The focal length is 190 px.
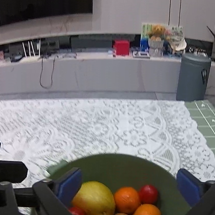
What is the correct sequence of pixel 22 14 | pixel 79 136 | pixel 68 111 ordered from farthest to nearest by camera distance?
1. pixel 22 14
2. pixel 68 111
3. pixel 79 136

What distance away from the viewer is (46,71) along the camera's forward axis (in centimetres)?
166.2

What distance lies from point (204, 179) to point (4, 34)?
85.04 inches

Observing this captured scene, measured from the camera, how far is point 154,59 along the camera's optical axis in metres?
1.588

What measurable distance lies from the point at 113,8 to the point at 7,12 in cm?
105.4

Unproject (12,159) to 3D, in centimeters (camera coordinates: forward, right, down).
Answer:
(39.2, -22.0, 11.2)

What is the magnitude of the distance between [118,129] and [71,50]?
5.136 ft

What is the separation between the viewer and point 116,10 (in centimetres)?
162.4

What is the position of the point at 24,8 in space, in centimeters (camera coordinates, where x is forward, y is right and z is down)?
(155.3, -81.8, -96.0)

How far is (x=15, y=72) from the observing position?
1679 millimetres

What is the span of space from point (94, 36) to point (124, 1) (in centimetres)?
45.6

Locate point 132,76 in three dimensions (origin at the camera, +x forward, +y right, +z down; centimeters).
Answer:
(164.5, 20.7, -27.2)

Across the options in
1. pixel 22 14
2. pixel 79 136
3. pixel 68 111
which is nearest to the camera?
pixel 79 136

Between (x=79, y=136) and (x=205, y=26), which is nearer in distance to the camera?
(x=79, y=136)

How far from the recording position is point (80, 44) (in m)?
1.857

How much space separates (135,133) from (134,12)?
1508mm

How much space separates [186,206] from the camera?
0.194m

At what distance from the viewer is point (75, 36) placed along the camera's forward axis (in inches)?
71.35

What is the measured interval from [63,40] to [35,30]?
0.316 meters

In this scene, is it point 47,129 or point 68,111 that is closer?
point 47,129

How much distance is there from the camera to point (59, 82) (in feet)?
5.594

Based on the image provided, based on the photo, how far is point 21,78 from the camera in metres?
1.700

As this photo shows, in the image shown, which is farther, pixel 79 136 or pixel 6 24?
pixel 6 24
